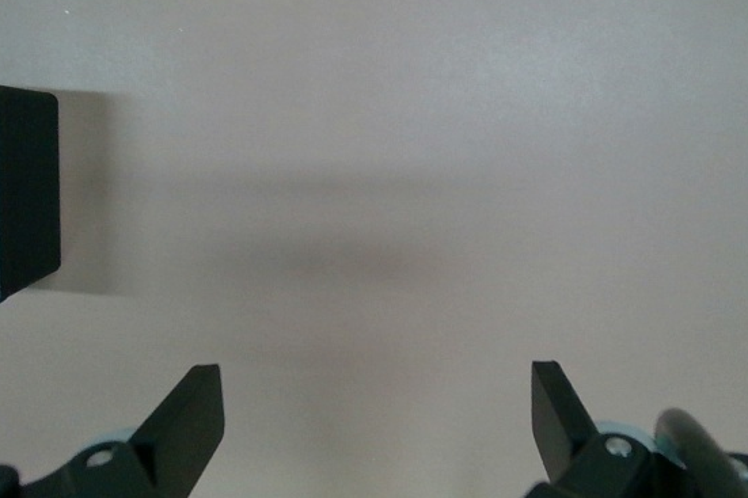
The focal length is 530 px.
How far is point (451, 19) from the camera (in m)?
0.59
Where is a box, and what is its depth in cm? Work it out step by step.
Position in the image: (15, 193)
Opposite edges: (17, 88), (17, 292)
Span in pixels = 292 - 88 = 204 px
True span ≈ 22.8 cm
Depth = focal length * true span / span in pixels = 530 * 22.8 / 204 = 59.2 cm
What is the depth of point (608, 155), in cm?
59.2
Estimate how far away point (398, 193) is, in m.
0.62
